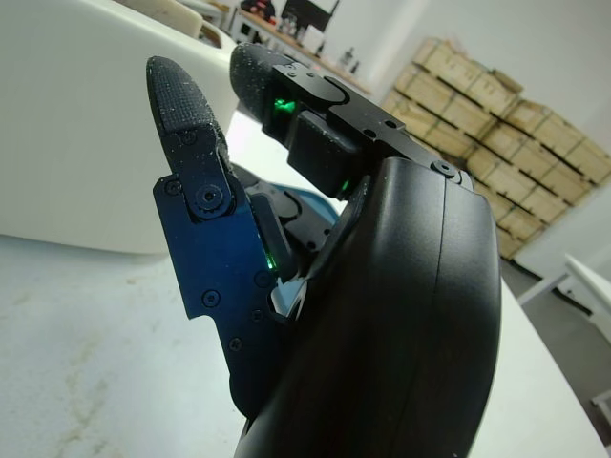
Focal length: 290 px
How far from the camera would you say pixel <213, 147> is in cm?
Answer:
about 7.5 centimetres
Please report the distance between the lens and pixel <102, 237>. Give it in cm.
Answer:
about 20.4 centimetres
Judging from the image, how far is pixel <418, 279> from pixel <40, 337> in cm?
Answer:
about 20.5 centimetres
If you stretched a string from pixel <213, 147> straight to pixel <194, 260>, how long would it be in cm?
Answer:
about 3.0 centimetres
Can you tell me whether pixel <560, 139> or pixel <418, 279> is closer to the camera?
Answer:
pixel <418, 279>
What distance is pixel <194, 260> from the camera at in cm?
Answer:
about 7.3 centimetres
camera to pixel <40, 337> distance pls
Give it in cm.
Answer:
about 15.9 centimetres
